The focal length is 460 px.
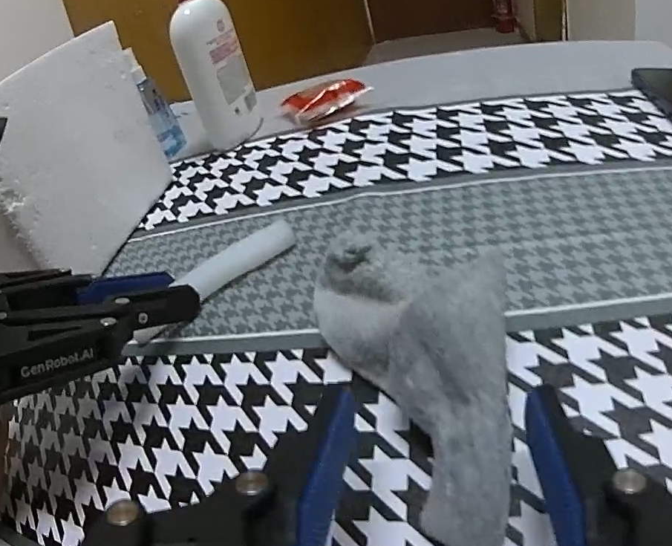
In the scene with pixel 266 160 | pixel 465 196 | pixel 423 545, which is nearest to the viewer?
pixel 423 545

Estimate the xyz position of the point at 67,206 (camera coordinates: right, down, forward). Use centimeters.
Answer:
(-19.5, -4.6, 28.2)

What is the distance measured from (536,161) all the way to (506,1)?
354.7 centimetres

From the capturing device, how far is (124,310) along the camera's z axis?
7.76 inches

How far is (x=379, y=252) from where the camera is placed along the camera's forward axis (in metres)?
0.20

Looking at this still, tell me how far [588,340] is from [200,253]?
0.23 m

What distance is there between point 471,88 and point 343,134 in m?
0.12

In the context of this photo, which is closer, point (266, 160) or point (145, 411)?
point (145, 411)

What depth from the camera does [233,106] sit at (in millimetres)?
394

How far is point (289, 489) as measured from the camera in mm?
80

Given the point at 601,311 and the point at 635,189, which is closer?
the point at 601,311

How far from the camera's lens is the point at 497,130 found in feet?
0.98

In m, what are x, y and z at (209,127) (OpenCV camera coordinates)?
(-0.123, -0.132, 0.399)

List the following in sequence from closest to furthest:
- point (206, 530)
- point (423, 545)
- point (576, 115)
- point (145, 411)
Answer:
point (206, 530) < point (423, 545) < point (145, 411) < point (576, 115)

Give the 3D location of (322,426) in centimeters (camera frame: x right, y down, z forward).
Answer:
(-0.4, 3.4, 9.9)

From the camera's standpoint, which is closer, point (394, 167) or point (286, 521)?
point (286, 521)

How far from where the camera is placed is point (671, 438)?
0.373 feet

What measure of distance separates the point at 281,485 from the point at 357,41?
348.8 cm

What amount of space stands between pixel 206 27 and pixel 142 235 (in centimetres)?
18.2

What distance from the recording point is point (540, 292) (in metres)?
0.18

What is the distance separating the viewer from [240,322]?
22.7 cm

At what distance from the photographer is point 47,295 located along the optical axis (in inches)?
8.37

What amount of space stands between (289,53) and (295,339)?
79.41 inches
